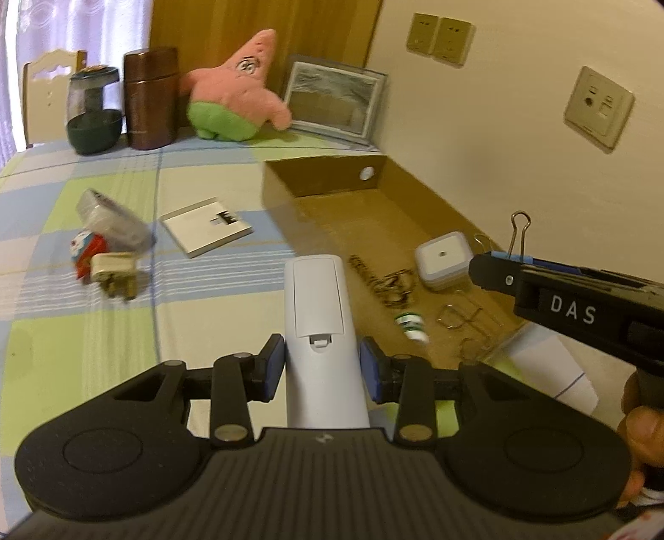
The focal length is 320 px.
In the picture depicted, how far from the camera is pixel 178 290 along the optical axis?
287 mm

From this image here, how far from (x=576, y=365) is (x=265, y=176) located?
48.7 cm

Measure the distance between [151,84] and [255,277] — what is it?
41.5 cm

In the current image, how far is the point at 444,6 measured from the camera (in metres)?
0.401

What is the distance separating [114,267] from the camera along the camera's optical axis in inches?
9.63

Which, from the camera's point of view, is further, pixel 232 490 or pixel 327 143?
pixel 327 143

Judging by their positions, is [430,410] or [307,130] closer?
[430,410]

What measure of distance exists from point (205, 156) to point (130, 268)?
1.031 feet

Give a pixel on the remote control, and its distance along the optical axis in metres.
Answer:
(318,319), 0.157 metres

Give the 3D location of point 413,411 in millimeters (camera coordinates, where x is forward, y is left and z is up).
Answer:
(70, -20, -35)

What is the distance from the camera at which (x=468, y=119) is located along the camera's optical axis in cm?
44.4

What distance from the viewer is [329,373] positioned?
0.138 metres

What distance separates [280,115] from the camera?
54.8cm

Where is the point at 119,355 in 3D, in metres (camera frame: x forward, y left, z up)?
(0.220, 0.183, -0.075)

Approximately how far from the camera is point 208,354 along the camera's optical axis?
0.247 m

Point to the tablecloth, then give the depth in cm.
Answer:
[78, 309], 23.6 cm

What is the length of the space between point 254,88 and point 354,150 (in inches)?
9.70

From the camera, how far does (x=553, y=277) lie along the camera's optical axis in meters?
0.095

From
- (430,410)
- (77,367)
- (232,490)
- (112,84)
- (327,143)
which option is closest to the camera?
(232,490)
